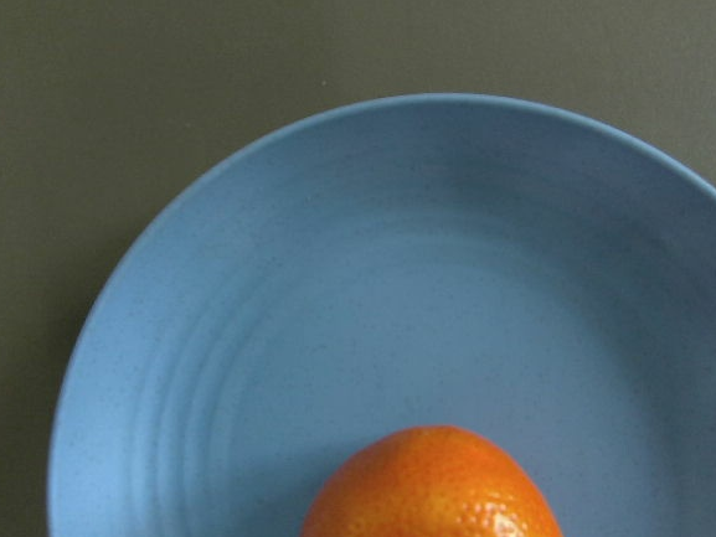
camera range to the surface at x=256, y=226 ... 197 mm.
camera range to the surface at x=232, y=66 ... 233 mm.
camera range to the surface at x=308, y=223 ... 200 mm.
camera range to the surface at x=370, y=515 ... 149 mm.
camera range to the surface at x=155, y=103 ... 236 mm.
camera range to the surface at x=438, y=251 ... 202 mm.
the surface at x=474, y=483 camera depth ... 150 mm.
